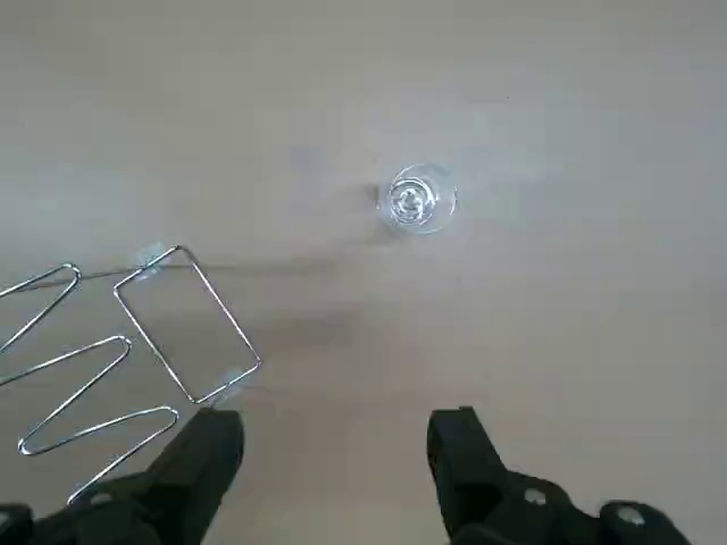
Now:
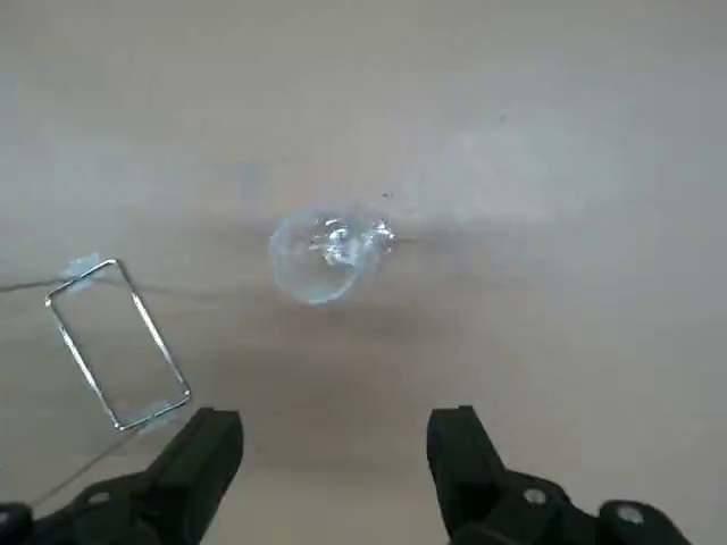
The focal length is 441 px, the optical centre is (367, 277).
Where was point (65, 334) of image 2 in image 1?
[134, 321]
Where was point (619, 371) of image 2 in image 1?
[615, 291]
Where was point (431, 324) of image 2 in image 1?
[468, 271]
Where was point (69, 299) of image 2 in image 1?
[138, 287]
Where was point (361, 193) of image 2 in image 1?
[404, 168]
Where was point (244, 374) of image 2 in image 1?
[311, 334]
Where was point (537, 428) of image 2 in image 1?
[558, 345]
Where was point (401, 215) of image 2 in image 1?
[438, 183]
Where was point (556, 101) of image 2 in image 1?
[551, 85]
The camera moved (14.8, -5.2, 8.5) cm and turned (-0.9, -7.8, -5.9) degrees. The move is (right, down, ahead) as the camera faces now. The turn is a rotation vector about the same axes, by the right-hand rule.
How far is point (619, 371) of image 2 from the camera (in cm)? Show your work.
In image 1: (615, 291)
Lens distortion: small
Without the rotation = (615, 291) rotated by (0.9, 7.8, 5.9) degrees = (698, 316)
Parallax in x = 698 - 619 = 79 px
Pixels from centre = 698 - 367 = 331 px
Depth = (focal length * move right - pixels from centre * move ahead) / parallax = (441 * 14.8 - 331 * 8.5) / 79 = (6526.8 - 2813.5) / 79 = 3713.3 / 79 = 47.0 cm
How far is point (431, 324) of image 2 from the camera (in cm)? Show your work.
In image 1: (468, 271)
Lens distortion: small
Without the rotation = (468, 271) rotated by (0.9, 7.8, 5.9) degrees = (534, 278)
Parallax in x = 534 - 431 = 103 px
Pixels from centre = 534 - 367 = 167 px
Depth = (focal length * move right - pixels from centre * move ahead) / parallax = (441 * 14.8 - 167 * 8.5) / 103 = (6526.8 - 1419.5) / 103 = 5107.3 / 103 = 49.6 cm
